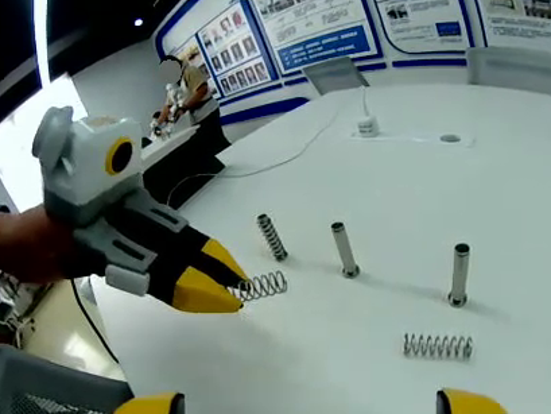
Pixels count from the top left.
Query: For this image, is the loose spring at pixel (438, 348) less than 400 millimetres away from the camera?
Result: Yes
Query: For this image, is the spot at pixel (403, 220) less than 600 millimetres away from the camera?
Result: Yes
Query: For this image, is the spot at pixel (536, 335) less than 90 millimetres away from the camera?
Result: No
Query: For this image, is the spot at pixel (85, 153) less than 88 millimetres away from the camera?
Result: No
